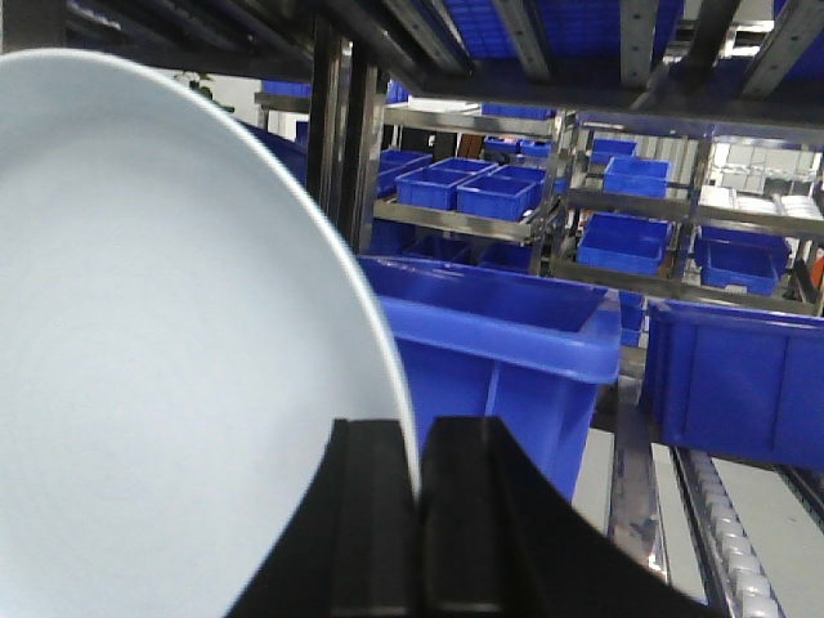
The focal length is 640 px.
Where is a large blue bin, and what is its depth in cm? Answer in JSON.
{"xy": [734, 380], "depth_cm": 80.3}
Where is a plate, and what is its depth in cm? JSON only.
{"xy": [193, 327], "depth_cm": 15.7}
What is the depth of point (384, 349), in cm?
12.4
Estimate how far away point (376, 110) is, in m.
1.004
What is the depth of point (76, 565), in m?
0.166
